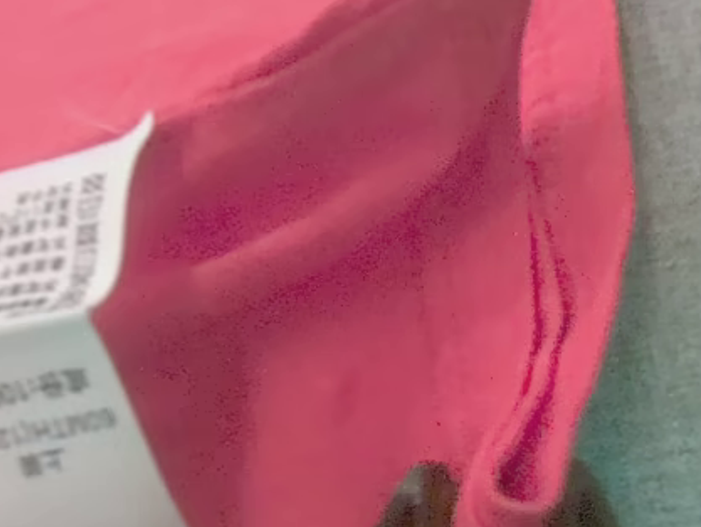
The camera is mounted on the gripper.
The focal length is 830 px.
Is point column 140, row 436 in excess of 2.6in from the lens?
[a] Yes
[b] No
a
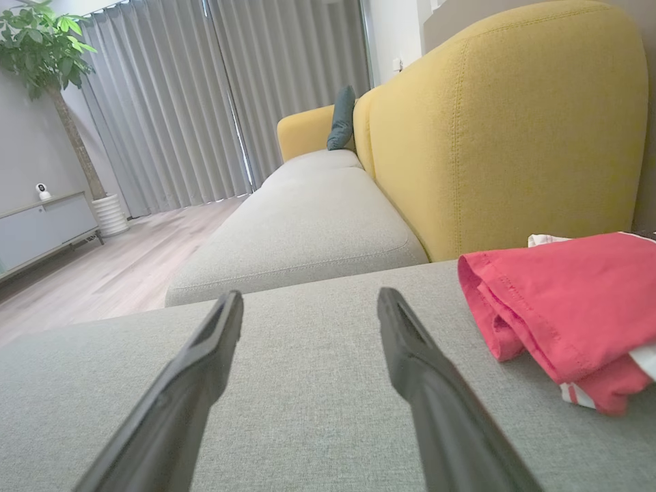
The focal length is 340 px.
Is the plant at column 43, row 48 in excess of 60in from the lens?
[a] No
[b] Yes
b
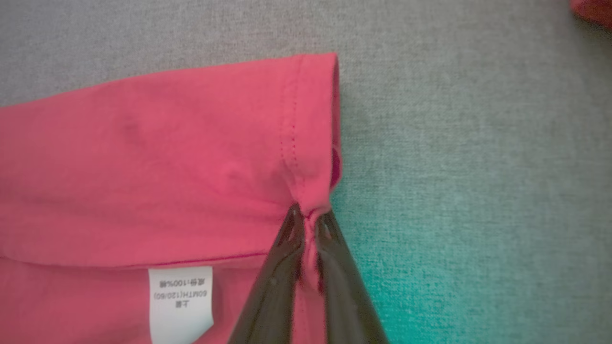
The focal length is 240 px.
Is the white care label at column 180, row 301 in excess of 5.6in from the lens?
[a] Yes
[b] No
b
